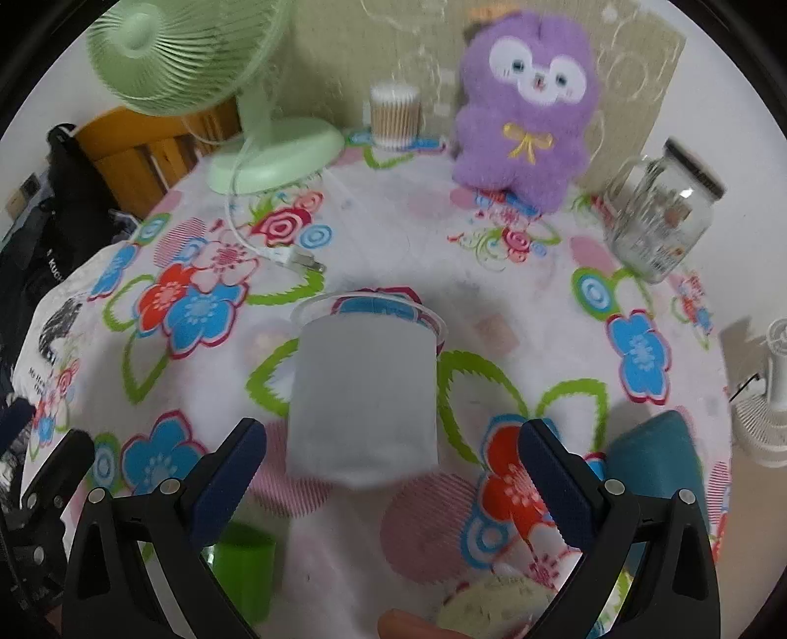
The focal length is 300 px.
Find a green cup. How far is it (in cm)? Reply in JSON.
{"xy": [244, 570], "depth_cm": 9.0}
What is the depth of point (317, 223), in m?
0.240
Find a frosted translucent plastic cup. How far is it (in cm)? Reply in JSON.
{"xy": [364, 389], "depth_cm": 11.2}
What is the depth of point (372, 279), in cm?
21.3
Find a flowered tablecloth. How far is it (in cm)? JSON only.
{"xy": [443, 275], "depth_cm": 21.6}
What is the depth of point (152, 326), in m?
0.189
